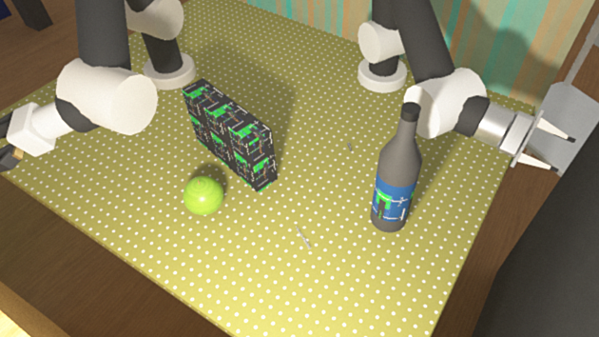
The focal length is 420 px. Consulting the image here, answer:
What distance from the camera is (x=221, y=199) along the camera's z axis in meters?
0.872

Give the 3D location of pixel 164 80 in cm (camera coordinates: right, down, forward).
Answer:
(-35.3, -23.1, 114.2)

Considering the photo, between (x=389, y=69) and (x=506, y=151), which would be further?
(x=389, y=69)

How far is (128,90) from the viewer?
696 mm

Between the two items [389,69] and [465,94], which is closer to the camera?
[465,94]

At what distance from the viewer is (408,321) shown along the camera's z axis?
0.729m

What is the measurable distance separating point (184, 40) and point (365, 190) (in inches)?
30.44

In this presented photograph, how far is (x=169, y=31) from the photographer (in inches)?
41.90

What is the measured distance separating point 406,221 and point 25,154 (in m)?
0.882

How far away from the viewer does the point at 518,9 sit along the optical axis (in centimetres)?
94.7

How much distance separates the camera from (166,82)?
1.144 metres

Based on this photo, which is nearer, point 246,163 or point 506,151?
point 506,151

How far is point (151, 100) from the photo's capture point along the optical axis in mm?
750

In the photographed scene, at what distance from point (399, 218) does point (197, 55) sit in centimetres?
79.7

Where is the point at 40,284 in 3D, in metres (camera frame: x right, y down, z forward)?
(-0.995, 0.446, 1.713)

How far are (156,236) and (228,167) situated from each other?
0.705ft

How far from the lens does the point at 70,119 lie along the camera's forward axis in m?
0.718

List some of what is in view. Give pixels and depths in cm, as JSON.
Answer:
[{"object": "bottle", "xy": [397, 173], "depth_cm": 70.7}]
